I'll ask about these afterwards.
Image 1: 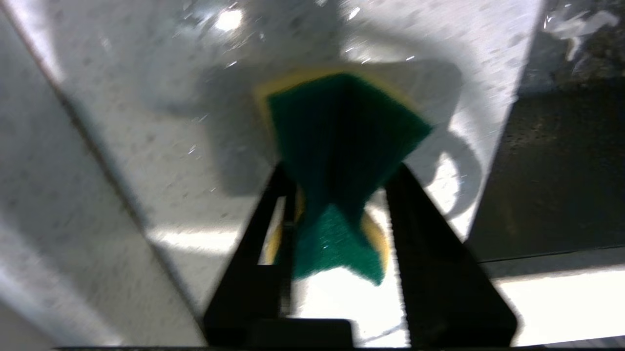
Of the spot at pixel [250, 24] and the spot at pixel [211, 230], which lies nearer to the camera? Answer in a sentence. The nearer one is the spot at pixel [250, 24].
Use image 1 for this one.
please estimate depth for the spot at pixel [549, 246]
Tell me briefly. About 8.0 in.
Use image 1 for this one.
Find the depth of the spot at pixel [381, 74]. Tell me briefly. About 4.4 in from the camera.
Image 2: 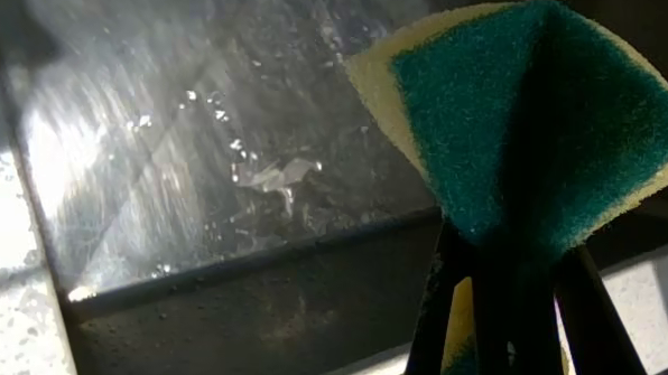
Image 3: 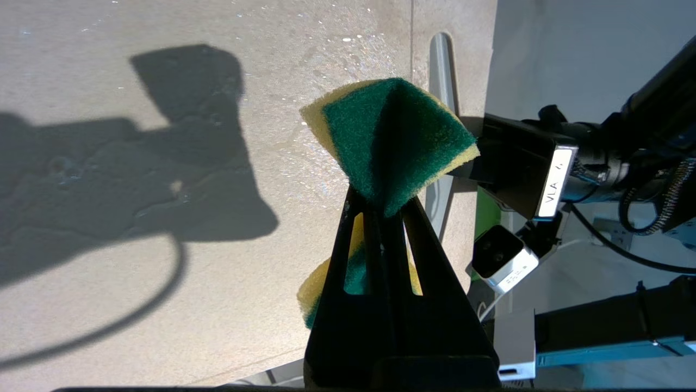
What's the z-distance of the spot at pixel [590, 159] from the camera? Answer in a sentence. That's 9.2 in.
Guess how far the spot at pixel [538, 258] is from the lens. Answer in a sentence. The camera is 10.7 in from the spot at pixel [538, 258].
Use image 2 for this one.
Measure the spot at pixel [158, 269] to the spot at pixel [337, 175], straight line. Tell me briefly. Roughly 6.7 in.
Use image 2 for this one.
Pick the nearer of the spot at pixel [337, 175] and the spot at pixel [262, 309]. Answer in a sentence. It's the spot at pixel [262, 309].
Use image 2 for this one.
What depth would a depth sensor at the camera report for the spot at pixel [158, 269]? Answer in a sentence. It's roughly 22.2 in from the lens.
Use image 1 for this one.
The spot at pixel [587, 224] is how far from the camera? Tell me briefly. About 8.4 in.
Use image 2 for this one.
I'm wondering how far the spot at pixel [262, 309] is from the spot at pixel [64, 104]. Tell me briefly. Around 7.7 in, point to point.
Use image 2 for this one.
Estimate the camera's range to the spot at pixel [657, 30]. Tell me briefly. About 23.3 in.
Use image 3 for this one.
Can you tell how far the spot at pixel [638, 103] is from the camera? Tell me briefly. About 9.3 in.
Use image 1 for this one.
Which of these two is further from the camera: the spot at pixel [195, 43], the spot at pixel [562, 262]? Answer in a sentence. The spot at pixel [562, 262] lies farther out.
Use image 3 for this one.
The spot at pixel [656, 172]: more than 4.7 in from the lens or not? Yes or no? yes
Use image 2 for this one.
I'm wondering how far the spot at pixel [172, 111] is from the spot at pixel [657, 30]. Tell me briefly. ~15.7 in
